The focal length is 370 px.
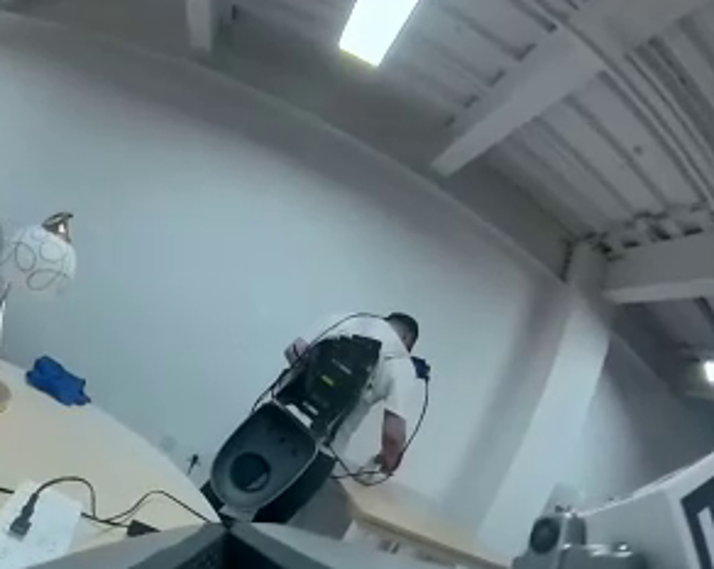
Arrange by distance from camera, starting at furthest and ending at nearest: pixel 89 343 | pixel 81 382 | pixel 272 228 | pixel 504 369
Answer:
1. pixel 504 369
2. pixel 272 228
3. pixel 89 343
4. pixel 81 382

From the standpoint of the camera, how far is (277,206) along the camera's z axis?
2141mm

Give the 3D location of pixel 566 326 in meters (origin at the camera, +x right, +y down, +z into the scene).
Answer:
(1.494, 0.248, 2.629)

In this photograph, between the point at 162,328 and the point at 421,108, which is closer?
the point at 162,328

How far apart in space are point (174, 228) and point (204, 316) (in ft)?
1.749

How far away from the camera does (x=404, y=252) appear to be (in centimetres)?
240.9

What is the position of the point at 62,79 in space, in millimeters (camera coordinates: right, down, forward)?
(-1719, -1424, 1755)

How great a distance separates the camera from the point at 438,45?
1.955 metres

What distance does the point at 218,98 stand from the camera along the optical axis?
2.101 metres

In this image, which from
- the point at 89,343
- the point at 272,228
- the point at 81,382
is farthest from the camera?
the point at 272,228

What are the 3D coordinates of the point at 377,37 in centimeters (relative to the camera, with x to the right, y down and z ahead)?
(12.5, -94.5, 137.2)

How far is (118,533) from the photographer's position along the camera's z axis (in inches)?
13.60

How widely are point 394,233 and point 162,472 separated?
6.606 ft

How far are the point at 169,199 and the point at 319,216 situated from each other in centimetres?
87.4

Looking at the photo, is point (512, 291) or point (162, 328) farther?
point (512, 291)

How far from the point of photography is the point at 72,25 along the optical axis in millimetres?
1815

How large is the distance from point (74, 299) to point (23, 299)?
1.055 ft

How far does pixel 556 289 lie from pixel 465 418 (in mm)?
1229

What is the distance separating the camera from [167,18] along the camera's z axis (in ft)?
6.711

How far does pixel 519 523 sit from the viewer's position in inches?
90.78

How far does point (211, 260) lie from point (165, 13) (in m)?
1.779

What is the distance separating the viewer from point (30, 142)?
5.359 ft

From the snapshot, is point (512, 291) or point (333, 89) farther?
point (512, 291)
